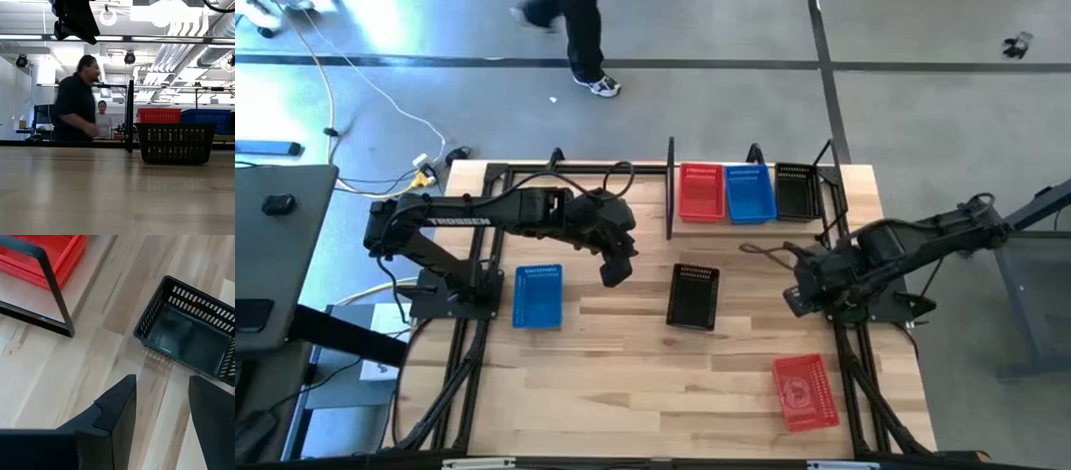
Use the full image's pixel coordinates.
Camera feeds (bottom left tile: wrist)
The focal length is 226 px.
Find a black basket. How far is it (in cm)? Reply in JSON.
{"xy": [197, 330], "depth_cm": 38.2}
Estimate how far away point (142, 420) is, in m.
0.326
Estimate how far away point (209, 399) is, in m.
0.080
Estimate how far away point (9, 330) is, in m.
0.342
